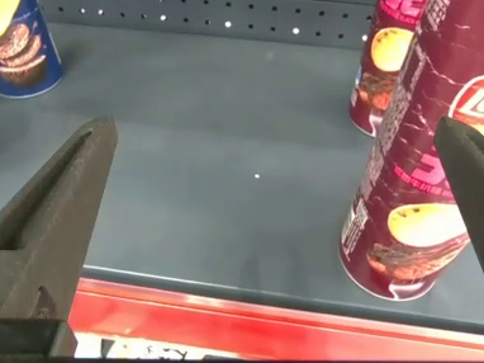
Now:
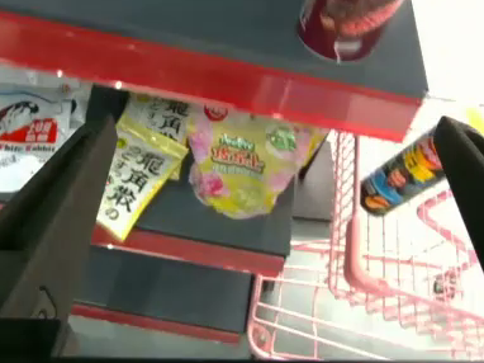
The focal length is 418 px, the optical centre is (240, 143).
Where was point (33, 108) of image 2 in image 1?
hidden
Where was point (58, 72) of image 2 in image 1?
hidden
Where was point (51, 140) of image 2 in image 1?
hidden
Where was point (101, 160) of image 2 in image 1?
on the gripper
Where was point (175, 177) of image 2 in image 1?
hidden
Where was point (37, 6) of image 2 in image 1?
hidden
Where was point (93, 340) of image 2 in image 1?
out of view
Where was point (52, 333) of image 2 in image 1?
on the gripper
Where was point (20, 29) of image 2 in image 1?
hidden
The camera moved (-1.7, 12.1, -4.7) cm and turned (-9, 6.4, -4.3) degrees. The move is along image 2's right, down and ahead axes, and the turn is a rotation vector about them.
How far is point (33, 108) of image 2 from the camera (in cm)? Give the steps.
In image 1: hidden, so can't triangulate
Depth by eye ~ 68.1 cm
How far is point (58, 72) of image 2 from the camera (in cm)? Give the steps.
In image 1: hidden, so can't triangulate
Depth by eye ~ 31.5 cm
